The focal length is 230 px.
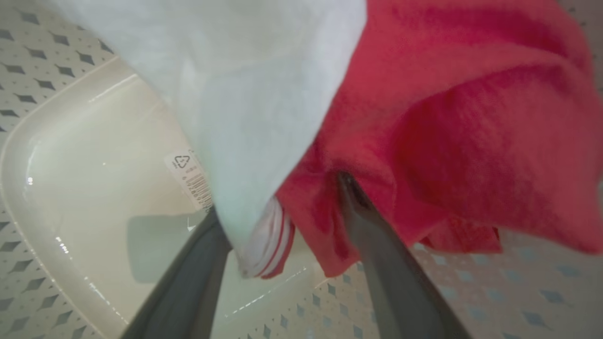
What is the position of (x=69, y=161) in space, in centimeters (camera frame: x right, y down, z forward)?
(-14.3, 0.0, 13.4)

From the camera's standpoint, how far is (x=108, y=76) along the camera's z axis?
133mm

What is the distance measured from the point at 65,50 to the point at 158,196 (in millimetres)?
94

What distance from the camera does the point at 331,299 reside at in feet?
0.47

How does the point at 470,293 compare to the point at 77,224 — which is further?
the point at 77,224

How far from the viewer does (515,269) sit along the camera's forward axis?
0.320 ft

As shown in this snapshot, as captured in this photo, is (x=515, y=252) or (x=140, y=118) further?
(x=140, y=118)

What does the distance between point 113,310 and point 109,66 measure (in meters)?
0.16

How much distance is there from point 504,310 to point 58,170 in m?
0.24

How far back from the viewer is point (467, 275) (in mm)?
108

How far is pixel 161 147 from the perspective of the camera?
0.14 m

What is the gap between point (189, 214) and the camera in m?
0.15

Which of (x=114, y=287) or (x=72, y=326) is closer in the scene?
(x=72, y=326)

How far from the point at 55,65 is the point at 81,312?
146 millimetres

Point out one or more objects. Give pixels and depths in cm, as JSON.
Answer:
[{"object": "label sticker", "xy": [189, 179], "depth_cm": 15.0}]

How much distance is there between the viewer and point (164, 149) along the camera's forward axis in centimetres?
14.6

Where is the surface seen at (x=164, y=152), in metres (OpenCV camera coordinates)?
(-0.088, -0.006, 0.146)

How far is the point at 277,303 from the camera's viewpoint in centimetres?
15.9
